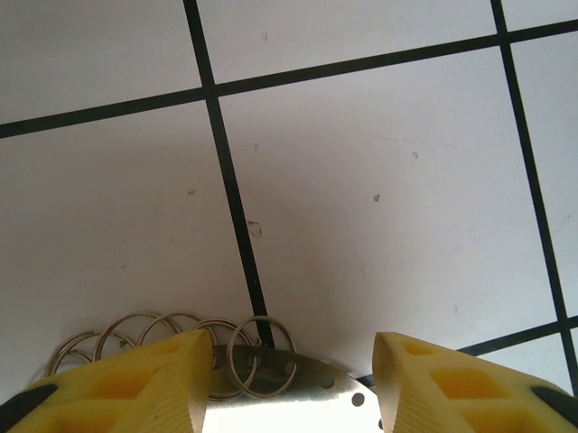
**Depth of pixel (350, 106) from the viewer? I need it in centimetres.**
11.4 centimetres.

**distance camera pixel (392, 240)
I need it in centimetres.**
11.6 centimetres.

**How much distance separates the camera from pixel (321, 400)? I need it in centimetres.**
11.1 centimetres.

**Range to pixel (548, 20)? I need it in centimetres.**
12.1 centimetres.

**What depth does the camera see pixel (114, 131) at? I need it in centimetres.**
10.7 centimetres.

